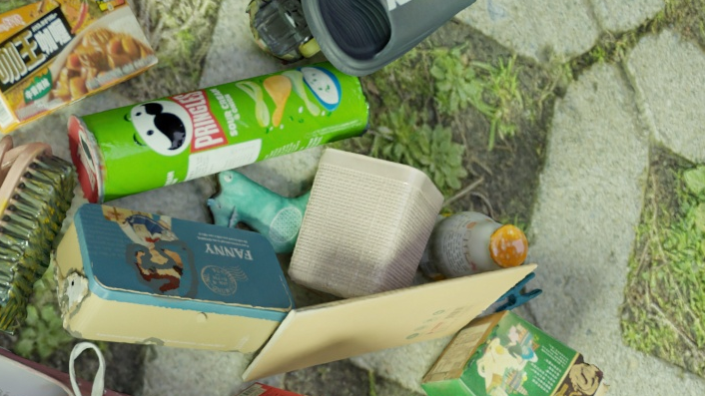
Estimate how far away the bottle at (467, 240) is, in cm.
77.9
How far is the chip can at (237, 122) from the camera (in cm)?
72.6
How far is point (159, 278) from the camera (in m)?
0.651
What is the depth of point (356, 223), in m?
0.697
